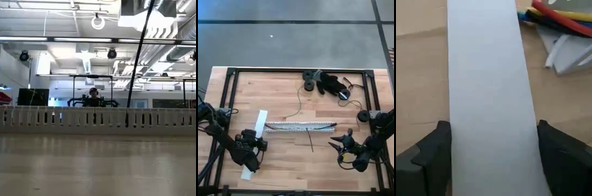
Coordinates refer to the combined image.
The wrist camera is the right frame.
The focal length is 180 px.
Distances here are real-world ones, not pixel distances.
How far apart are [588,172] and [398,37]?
128 millimetres

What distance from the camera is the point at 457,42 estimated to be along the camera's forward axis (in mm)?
111

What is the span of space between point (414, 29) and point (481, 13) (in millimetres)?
46

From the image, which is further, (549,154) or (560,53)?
(560,53)

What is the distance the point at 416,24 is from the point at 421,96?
5.3 centimetres

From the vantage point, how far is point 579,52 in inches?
4.46

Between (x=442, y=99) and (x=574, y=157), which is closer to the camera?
(x=574, y=157)

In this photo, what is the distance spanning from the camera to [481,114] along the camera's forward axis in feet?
0.319

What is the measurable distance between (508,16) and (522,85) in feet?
0.164

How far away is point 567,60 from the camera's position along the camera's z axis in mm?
111

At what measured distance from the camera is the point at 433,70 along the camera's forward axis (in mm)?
106

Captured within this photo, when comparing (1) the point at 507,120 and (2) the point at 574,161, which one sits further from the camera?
(1) the point at 507,120

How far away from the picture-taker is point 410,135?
3.72 inches

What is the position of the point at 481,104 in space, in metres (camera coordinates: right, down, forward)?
(-0.007, 0.004, 0.099)

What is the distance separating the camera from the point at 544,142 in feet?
0.298

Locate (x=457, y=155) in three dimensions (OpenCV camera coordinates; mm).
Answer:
(-19, 30, 90)

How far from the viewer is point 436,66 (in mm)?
107
